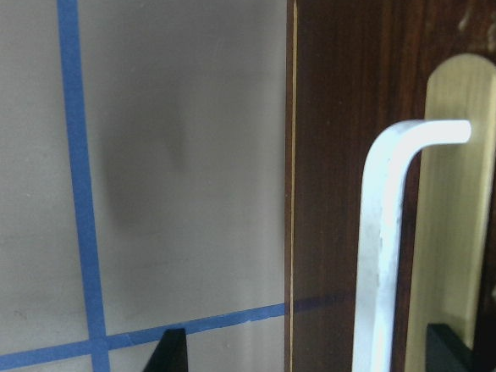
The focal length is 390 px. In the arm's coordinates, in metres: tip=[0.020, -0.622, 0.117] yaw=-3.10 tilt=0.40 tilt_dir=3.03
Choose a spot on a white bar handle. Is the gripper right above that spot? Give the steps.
White bar handle: pixel (377, 260)
Spot straight below the gripper: (224, 250)
Gap right in the image ≈ 0.010 m
Gap up in the image ≈ 0.042 m, ignoring height (the point only appears below the landing spot because of the viewpoint)
Image right, in the arm's axes = (cos(yaw), sin(yaw)) = (cos(-3.10), sin(-3.10)) = (-0.999, -0.042)
Image up, in the arm's axes = (-sin(yaw), cos(yaw)) = (0.042, -0.999)
Move = gap right * image right + gap up * image up = 0.010 * (-0.999, -0.042) + 0.042 * (0.042, -0.999) = (-0.008, -0.042) m
Target = tip + move = (0.020, -0.622) + (-0.008, -0.042) = (0.012, -0.664) m
Length of the move = sqrt((-0.008)^2 + (-0.042)^2) = 0.043 m
Lined up (within 0.02 m)? 0.043 >= 0.02, so no
